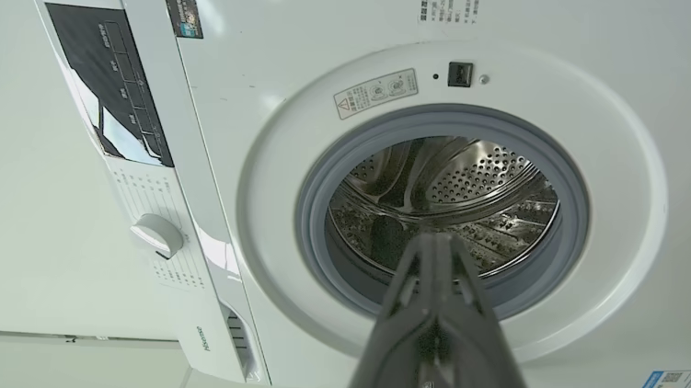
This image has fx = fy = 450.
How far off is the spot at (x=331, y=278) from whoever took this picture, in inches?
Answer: 23.2 inches or so.
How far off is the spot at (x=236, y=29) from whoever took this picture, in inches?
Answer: 16.0 inches or so.
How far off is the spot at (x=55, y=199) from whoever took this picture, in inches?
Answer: 53.6 inches or so.
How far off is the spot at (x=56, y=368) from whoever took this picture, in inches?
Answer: 64.5 inches or so.
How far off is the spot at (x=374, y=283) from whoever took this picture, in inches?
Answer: 25.5 inches or so.
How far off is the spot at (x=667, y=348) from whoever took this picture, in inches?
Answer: 22.4 inches or so.
